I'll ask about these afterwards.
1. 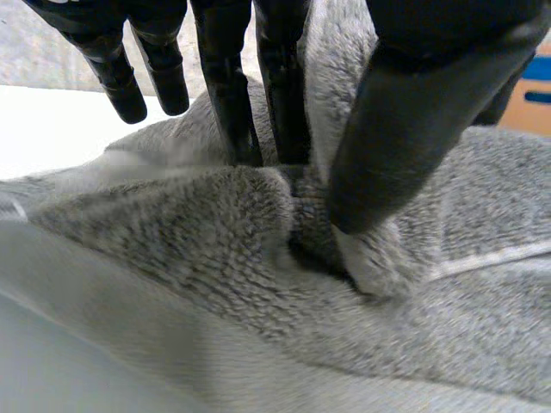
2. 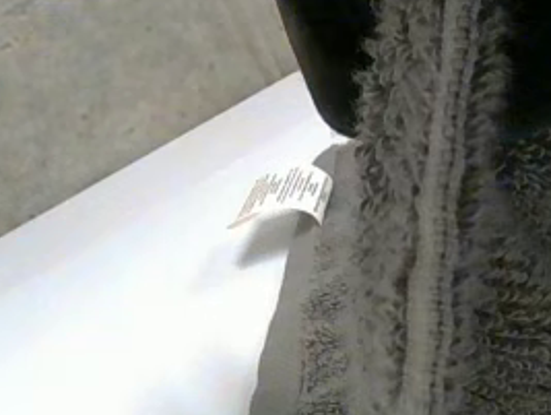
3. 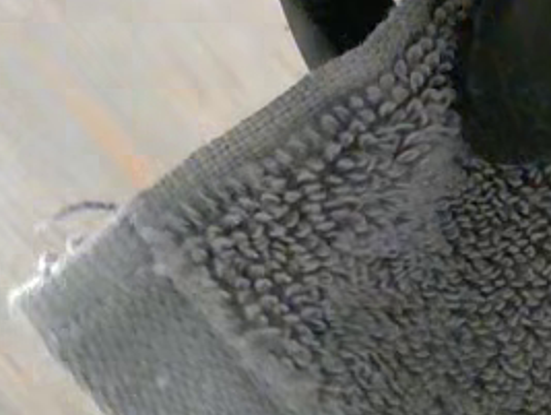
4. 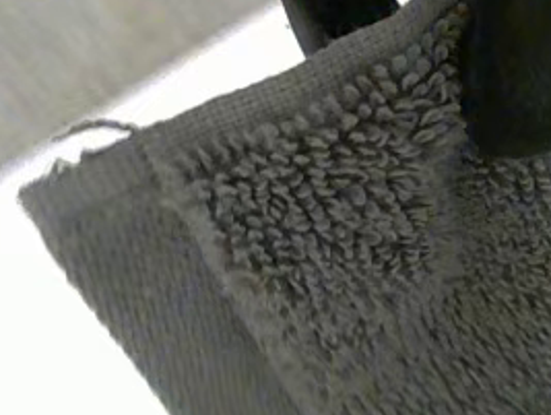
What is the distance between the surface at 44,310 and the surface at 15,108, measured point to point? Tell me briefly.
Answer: 0.24 meters or so.
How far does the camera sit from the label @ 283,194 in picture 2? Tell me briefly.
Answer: I'd estimate 0.49 meters.
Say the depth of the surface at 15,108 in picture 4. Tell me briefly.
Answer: Maybe 0.64 meters.
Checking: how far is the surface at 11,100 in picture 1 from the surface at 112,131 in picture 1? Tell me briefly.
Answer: approx 0.14 meters
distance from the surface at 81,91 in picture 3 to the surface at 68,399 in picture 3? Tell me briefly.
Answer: 0.22 meters or so.
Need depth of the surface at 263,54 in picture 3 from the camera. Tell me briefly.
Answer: I'd estimate 0.59 meters.
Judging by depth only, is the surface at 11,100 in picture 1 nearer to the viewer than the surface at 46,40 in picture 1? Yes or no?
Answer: Yes
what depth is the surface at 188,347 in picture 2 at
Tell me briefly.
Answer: Approximately 0.40 meters.
